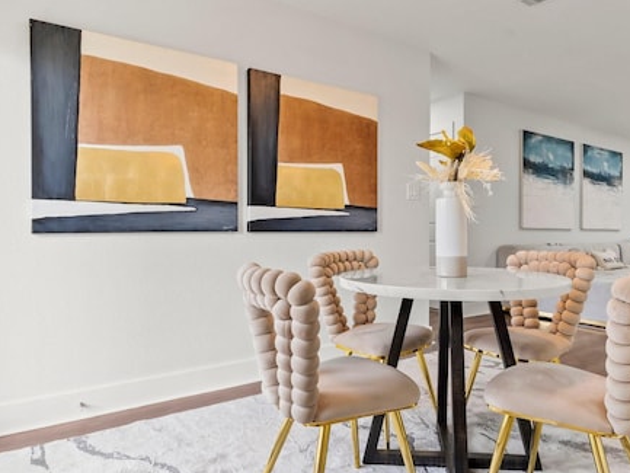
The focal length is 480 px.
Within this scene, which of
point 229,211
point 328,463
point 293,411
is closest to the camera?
point 293,411

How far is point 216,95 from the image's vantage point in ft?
9.03

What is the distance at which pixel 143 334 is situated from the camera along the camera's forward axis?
260 centimetres

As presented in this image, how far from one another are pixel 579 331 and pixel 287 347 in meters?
3.76

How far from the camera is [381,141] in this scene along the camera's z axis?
11.4 feet

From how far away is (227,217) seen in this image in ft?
9.21

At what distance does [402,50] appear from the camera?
3.57 metres

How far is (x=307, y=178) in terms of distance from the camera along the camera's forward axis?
3100 mm

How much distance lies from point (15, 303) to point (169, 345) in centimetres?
74

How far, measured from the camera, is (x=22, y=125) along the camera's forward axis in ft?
7.54

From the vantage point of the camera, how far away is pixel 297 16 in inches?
120

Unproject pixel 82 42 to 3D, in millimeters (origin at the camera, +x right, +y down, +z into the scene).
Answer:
(-1118, -939, 2389)

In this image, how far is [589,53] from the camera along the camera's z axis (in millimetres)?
3517

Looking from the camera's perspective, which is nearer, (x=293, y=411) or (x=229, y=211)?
(x=293, y=411)

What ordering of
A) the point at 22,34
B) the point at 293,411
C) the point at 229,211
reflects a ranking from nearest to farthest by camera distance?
the point at 293,411, the point at 22,34, the point at 229,211

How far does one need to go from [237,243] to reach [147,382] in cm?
86

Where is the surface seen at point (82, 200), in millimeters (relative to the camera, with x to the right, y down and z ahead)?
(-1110, -179, 2409)

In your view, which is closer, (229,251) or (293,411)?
(293,411)

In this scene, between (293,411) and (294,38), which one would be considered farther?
(294,38)

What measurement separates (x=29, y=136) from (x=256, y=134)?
1.13 m

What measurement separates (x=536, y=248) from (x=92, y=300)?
4466 millimetres

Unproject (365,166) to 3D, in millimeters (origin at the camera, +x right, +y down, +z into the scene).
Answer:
(368, -499, 3362)

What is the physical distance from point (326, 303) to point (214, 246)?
3.11 ft
